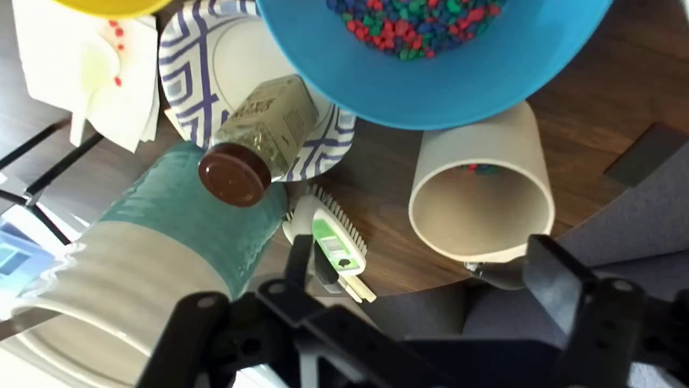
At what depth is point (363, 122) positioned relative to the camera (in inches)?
13.00

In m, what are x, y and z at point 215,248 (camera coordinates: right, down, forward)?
(-0.102, 0.039, 0.305)

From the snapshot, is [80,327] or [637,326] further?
[80,327]

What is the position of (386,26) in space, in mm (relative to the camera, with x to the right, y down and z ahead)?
(25, -109, 252)

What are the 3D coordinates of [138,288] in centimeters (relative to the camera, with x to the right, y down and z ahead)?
(-13.5, 5.9, 25.5)

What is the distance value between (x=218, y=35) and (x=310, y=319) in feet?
0.877

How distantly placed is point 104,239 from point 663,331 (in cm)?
30.4

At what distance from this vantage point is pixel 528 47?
210mm

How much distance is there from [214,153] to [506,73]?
0.175 metres

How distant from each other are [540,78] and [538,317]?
106.5 centimetres

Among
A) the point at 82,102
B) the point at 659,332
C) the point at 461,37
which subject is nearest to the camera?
the point at 659,332

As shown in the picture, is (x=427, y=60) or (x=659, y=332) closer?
(x=659, y=332)

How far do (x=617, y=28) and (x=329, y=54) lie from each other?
0.176m

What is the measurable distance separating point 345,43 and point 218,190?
0.127 meters

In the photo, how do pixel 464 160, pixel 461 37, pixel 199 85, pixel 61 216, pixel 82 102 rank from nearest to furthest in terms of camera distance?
pixel 464 160 < pixel 461 37 < pixel 199 85 < pixel 82 102 < pixel 61 216

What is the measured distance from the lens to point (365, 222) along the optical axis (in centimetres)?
40.6

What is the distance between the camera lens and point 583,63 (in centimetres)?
25.7

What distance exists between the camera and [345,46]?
25.5cm

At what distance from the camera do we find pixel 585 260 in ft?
4.029

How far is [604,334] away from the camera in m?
0.088

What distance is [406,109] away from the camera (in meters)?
0.241

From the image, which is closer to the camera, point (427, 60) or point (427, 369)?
point (427, 369)

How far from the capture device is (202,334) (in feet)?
0.306
